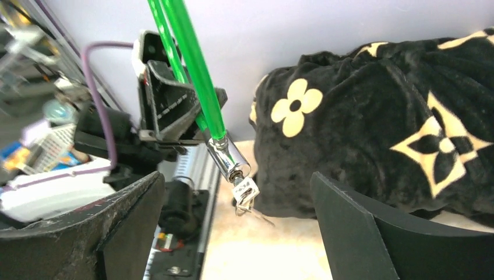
the small silver key seen at (244, 193) lateral offset from the jaws (inches): right: 0.1
lens-to-small silver key seen at (244, 193) distance (inches): 7.3
